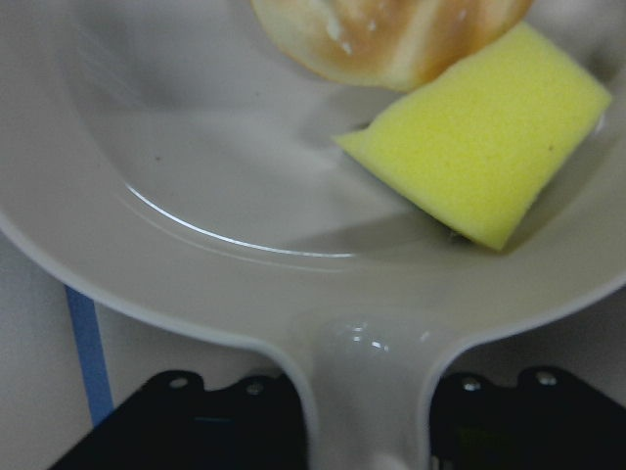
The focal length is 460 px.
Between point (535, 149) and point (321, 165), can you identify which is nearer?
point (535, 149)

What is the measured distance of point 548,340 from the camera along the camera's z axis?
19.0 centimetres

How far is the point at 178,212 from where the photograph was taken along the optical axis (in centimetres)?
16.8

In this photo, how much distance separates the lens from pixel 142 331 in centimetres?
17.9

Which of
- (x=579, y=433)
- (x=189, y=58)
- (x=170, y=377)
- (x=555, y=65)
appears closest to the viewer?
(x=579, y=433)

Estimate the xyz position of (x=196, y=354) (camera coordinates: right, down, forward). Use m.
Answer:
(-0.050, 0.048, 0.182)

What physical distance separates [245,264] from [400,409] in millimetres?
74

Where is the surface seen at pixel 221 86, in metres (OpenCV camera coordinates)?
(-0.036, -0.053, 0.164)

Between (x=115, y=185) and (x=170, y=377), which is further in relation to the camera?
(x=115, y=185)

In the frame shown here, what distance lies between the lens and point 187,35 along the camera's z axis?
0.529 feet

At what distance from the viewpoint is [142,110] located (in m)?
0.16

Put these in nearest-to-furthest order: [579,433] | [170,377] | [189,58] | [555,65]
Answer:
[579,433] → [170,377] → [555,65] → [189,58]

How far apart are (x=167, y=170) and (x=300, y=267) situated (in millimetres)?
60

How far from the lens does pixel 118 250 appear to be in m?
0.14

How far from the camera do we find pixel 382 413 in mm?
127

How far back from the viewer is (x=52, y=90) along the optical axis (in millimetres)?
150

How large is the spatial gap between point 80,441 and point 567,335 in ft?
0.59

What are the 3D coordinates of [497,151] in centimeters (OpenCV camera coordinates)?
(5.4, -2.5, 14.1)

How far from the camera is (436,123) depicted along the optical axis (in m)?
0.14

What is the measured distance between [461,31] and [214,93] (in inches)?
3.38

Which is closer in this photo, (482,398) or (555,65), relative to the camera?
(482,398)

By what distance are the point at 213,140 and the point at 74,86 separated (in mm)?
49

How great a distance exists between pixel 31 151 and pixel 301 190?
0.284ft
